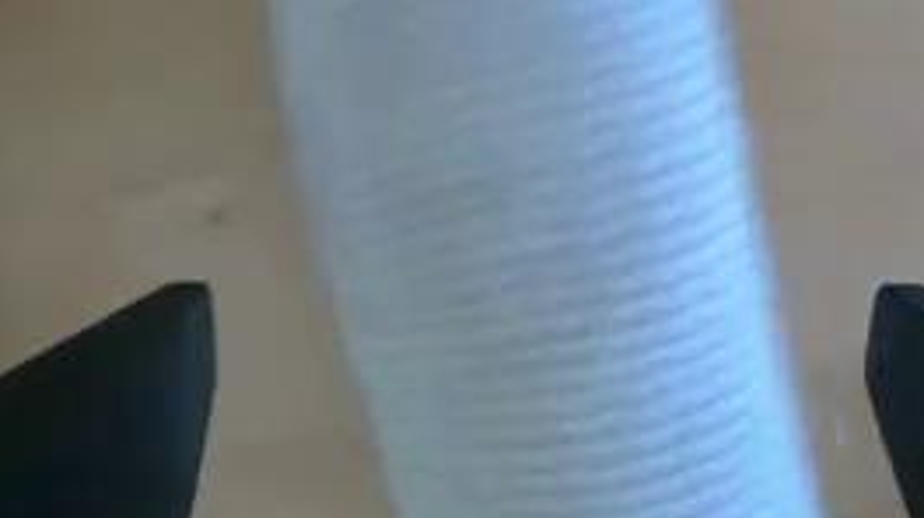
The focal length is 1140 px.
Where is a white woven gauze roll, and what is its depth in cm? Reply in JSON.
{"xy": [509, 82], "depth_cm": 13.1}
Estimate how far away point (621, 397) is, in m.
0.136
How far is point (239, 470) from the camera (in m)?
0.194
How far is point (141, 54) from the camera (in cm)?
18.0
